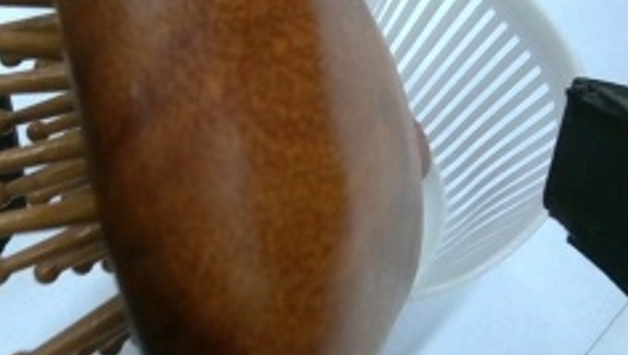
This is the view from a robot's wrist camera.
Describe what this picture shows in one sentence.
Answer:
A glossy brown wooden hairbrush with rounded wooden bristles is seen very close up, in front of a white slatted plastic basket on a pale surface, with a black object at the right edge.
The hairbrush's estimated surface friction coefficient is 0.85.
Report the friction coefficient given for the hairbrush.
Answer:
It is 0.85.
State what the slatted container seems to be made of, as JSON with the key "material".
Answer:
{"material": "plastic"}
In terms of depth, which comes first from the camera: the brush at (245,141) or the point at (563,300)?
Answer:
brush at (245,141)
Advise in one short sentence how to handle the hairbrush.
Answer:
Grip it by its smooth wooden body and avoid pressing on the bristles.
